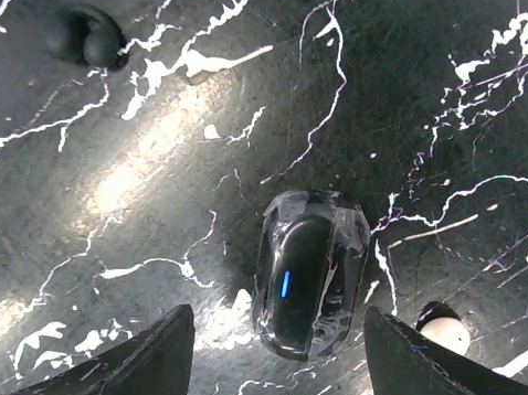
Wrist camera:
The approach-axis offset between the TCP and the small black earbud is 8.7 cm.
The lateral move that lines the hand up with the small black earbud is 7.3 cm to the left.
